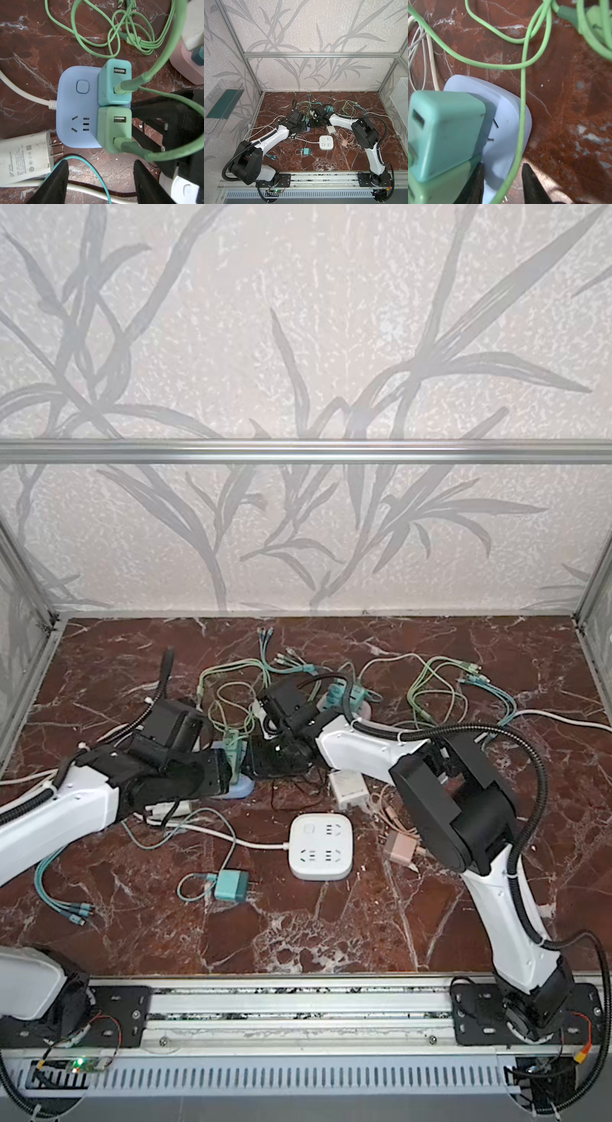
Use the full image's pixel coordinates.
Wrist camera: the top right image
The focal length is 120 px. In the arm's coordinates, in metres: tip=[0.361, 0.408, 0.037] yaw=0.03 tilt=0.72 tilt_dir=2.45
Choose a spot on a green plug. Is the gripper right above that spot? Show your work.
Green plug: at (438, 184)
Spot straight below the gripper: (500, 168)
Gap right in the picture ≈ -0.011 m
Gap up in the picture ≈ 0.010 m, after correcting for the viewing angle (in raw pixels, the point is below the landing spot)
Picture right, in the arm's axes = (cos(yaw), sin(yaw)) = (cos(0.03), sin(0.03)) = (1.000, 0.030)
Picture up, in the arm's axes = (-sin(yaw), cos(yaw)) = (-0.030, 1.000)
Move = gap right × picture right + gap up × picture up = -0.011 × (1.000, 0.030) + 0.010 × (-0.030, 1.000) = (-0.011, 0.010) m
Goal = tip + move = (0.361, 0.408) + (-0.011, 0.010) = (0.350, 0.418) m
Length of the move = √((-0.011)² + 0.010²) = 0.015 m
Lined up (within 0.02 m)? 0.015 < 0.02, so yes
